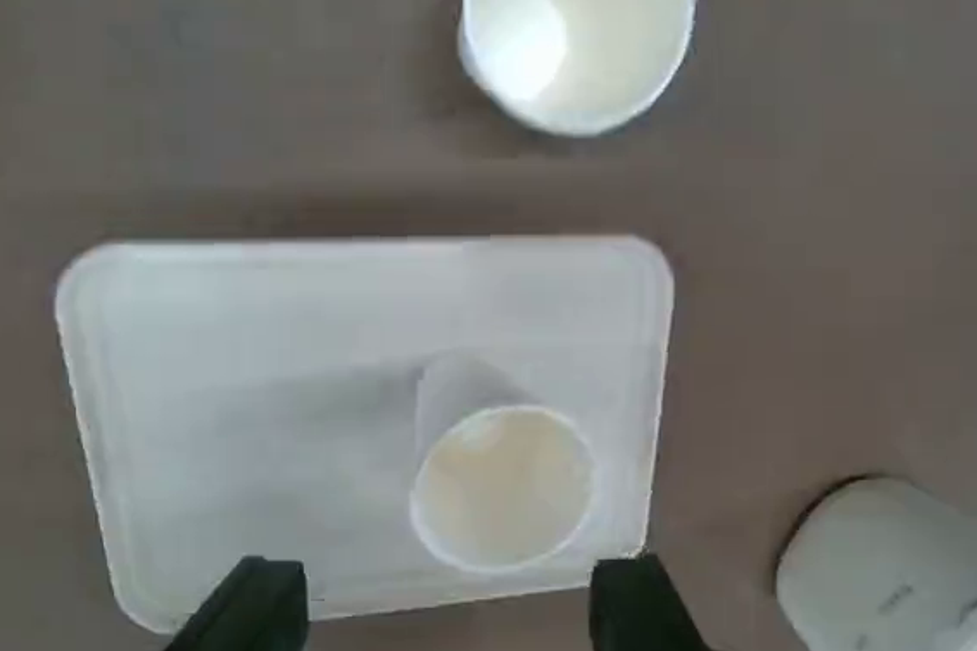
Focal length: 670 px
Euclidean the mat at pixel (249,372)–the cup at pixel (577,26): 22.7 centimetres
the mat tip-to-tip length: 30.7 centimetres
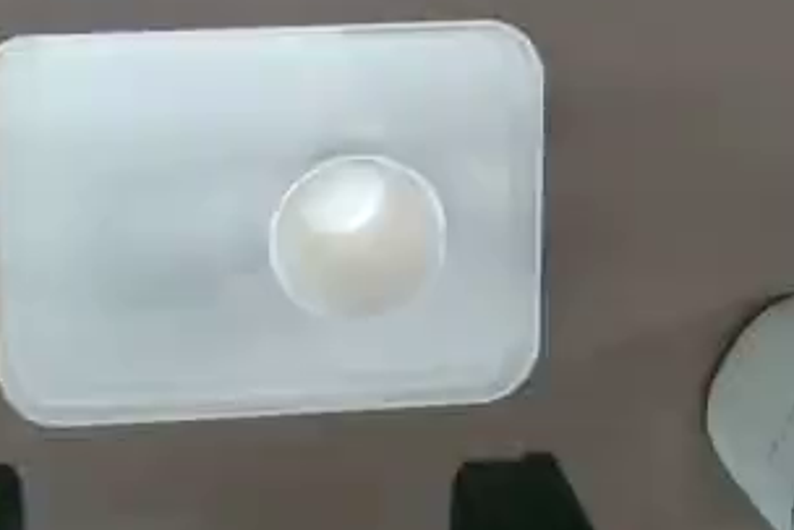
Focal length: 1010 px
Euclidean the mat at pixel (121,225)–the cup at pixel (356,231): 12.9 centimetres
